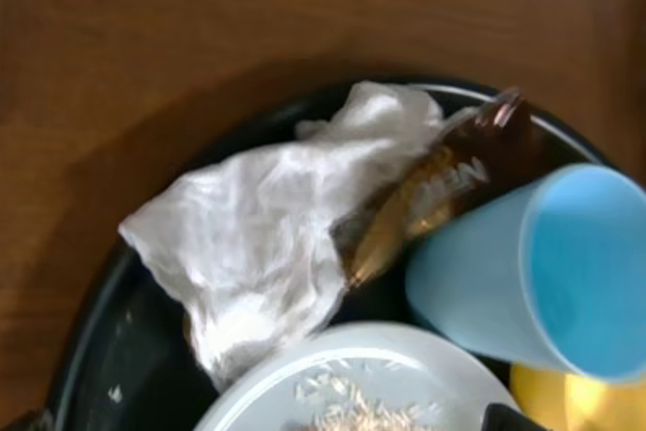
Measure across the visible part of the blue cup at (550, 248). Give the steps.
True size ≈ 7.1 cm
Edges: (528, 365), (566, 167)
Size in pixels = √((566 − 528)² + (365 − 167)²) = 202 px
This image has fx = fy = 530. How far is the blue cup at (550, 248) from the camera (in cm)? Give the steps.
Distance = focal length × true size ÷ size in pixels = 530 × 7.1 ÷ 202 = 18.6 cm
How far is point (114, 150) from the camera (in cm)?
22.1
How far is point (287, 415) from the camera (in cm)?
21.7
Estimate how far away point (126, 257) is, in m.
0.197
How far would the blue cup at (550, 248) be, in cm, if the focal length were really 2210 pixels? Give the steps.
Distance = focal length × true size ÷ size in pixels = 2210 × 7.1 ÷ 202 = 77.7 cm
